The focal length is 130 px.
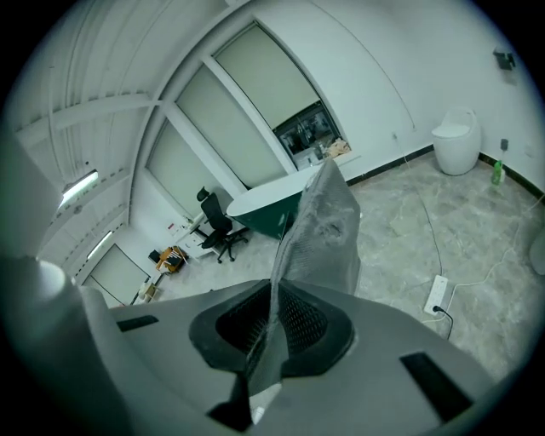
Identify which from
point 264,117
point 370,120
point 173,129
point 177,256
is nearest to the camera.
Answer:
point 370,120

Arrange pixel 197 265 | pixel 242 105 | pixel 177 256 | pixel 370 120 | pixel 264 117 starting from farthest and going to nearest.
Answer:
1. pixel 177 256
2. pixel 197 265
3. pixel 264 117
4. pixel 242 105
5. pixel 370 120

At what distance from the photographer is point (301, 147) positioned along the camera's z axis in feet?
5.332

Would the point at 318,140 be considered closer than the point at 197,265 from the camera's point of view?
Yes

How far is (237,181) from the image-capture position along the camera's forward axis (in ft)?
6.616

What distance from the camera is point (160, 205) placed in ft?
8.595

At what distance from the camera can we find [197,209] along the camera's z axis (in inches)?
105.92

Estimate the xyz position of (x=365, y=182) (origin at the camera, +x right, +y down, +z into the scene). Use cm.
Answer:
(119.5, -45.9, 140.3)

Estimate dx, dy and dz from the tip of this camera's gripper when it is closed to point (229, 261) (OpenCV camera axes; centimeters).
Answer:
(-68.8, 65.2, 187.1)

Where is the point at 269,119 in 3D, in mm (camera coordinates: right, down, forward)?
(-35, -1293, 1438)

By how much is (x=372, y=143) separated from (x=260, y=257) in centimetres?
199.3

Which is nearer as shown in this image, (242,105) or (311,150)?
(242,105)

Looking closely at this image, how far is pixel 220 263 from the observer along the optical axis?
6.952ft

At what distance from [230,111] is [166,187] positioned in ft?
7.603

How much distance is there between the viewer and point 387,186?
3.691ft

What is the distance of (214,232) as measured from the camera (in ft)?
7.115

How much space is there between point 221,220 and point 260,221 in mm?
1003

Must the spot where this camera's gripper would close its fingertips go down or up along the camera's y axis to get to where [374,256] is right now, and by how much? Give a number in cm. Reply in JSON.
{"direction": "down", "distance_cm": 22.6}

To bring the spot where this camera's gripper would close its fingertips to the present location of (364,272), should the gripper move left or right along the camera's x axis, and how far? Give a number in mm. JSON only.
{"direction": "right", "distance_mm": 647}

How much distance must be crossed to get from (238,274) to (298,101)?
2.331 meters

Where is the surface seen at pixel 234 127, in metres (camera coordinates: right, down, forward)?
(-0.529, -1.286, 1.552)

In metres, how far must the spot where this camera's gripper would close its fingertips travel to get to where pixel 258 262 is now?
1.530

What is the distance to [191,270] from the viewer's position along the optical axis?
2.750 metres

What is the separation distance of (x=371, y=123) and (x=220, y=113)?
193.7cm

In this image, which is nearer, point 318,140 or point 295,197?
point 295,197

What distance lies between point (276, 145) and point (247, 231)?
5.269ft

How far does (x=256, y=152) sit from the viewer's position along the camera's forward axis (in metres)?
1.744
